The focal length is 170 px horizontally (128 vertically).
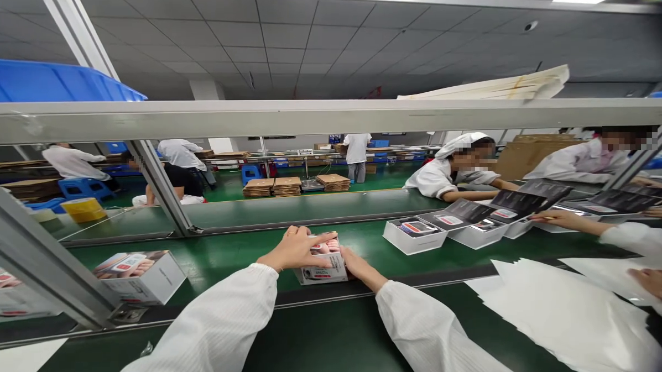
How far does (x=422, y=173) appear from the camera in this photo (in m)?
1.21

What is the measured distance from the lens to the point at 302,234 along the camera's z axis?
39.2 cm

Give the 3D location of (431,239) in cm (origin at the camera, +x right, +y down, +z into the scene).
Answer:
(29.7, 21.6, 55.1)

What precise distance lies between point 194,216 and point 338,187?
7.386 ft

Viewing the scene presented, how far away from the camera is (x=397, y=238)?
577 mm

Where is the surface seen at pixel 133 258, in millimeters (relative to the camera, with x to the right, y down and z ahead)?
(-454, 222, 340)

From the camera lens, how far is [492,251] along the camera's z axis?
65.2 cm

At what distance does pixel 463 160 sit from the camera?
43.30 inches

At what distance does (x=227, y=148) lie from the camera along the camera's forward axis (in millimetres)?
5049

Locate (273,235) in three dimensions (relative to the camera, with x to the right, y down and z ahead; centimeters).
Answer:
(-20.2, 23.2, 58.5)

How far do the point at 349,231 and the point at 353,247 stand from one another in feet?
0.34

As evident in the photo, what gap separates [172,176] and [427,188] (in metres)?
2.06

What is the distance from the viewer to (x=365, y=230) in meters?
0.72

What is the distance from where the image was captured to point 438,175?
1091 millimetres

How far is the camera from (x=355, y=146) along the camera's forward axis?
3436mm
